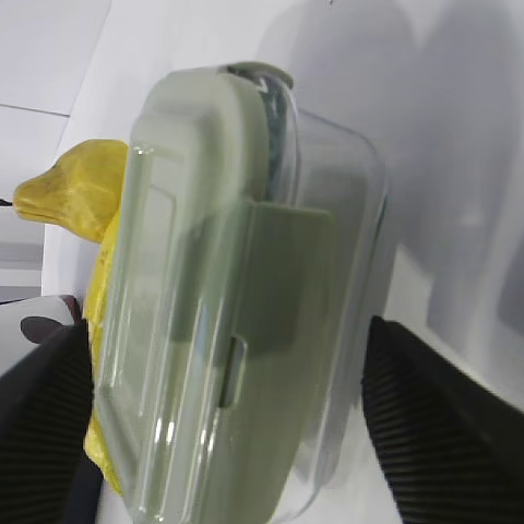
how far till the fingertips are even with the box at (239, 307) Roughly 1 cm ahead of the tips.
